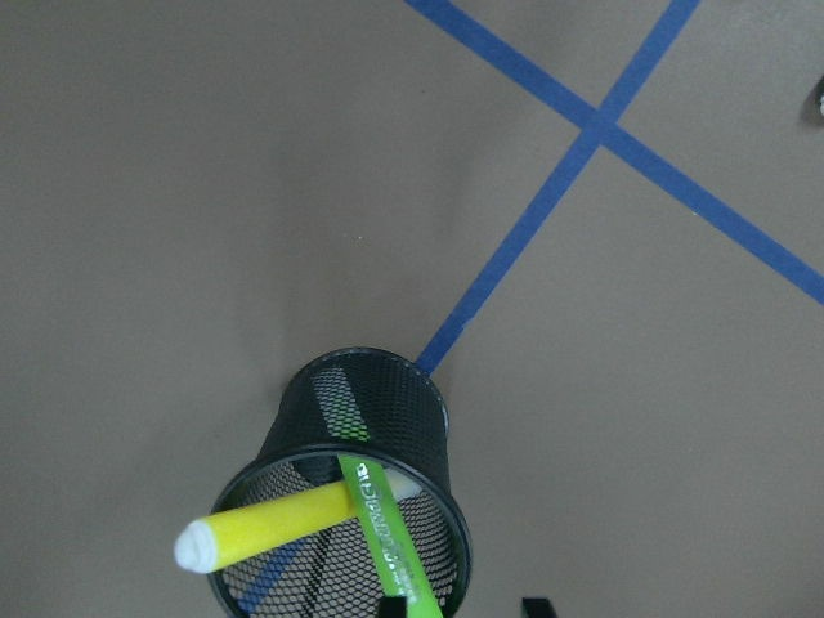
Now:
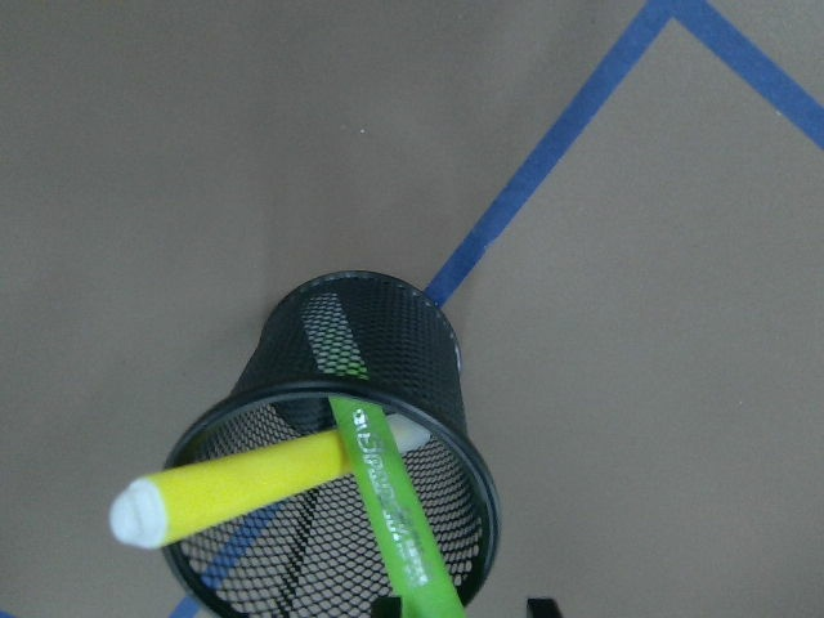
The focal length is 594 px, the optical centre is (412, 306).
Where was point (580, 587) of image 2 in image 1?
out of view
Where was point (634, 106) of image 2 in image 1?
[576, 212]
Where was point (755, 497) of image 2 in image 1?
[712, 533]
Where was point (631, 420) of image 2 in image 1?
[597, 467]
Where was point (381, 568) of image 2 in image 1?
[382, 596]
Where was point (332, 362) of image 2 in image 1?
[338, 427]
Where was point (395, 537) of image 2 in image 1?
[391, 566]
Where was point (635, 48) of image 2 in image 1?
[573, 168]
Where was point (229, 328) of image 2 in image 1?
[255, 398]
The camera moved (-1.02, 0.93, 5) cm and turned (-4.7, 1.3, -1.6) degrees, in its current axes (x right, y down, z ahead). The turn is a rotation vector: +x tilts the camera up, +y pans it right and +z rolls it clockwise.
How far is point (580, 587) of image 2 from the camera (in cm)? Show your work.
Match in image 1: out of view, so can't triangulate
Depth by eye ≈ 28.5 cm
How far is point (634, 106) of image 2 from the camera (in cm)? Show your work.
Match in image 1: (576, 212)
Lens distortion: small
With the camera's turn undone = (576, 212) rotated by (4.7, -1.3, 1.6) degrees = (567, 167)
Parallax in x = 567 - 634 = -67 px
Pixels from centre = 567 - 412 = 155 px
Depth = (focal length · move right - pixels from centre · move ahead) / parallax = (594 · (-1.02) - 155 · 5) / (-67) = (-605.88 - 775) / (-67) = -1380.88 / (-67) = 20.6 cm
